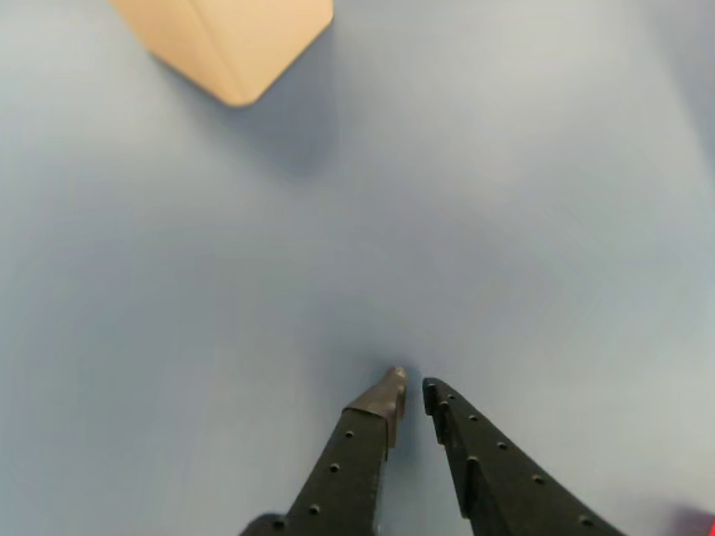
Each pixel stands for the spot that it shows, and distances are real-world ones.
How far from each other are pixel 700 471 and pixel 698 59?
0.19 m

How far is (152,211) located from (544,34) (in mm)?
210

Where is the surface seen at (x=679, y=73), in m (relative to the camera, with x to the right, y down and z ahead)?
(0.159, -0.097, 0.144)

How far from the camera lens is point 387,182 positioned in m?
0.14

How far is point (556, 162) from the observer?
0.14m

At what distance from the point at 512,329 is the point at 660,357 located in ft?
0.20

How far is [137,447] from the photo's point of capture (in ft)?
0.42

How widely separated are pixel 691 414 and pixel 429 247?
0.13 meters

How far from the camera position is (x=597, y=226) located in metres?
0.13

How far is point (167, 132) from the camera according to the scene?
151 mm

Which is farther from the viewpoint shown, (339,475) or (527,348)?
(527,348)

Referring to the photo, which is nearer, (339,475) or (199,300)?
(339,475)

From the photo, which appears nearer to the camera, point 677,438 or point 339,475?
point 339,475

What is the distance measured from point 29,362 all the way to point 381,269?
158mm

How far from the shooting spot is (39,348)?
13.7 cm

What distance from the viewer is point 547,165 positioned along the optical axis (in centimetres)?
14.0

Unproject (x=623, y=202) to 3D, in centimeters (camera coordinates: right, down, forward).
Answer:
(12.0, -2.9, 13.5)

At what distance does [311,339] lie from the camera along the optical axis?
132 millimetres

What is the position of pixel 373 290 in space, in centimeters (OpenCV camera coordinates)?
(0.7, 1.0, 13.5)

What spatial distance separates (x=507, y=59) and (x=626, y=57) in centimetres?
6.0

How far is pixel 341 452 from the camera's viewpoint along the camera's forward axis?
80mm
